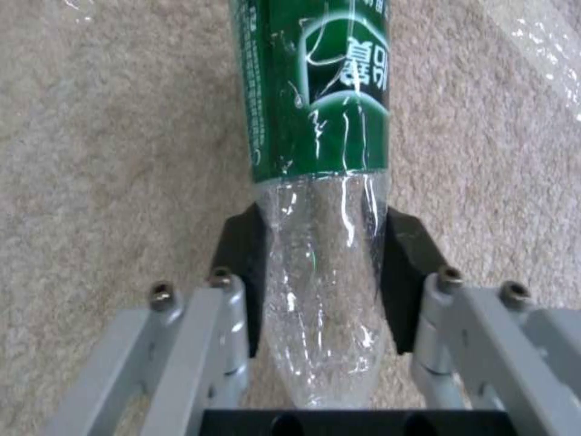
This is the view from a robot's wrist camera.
| the spot at x=465, y=230 z distance from camera | 16 centimetres. |
| sensor-to-spot at x=483, y=218 distance | 17 centimetres. |
| distance to the spot at x=52, y=242 minus distance to the spot at x=252, y=122 | 2 centimetres. |
| depth of the spot at x=233, y=88 | 13 centimetres. |
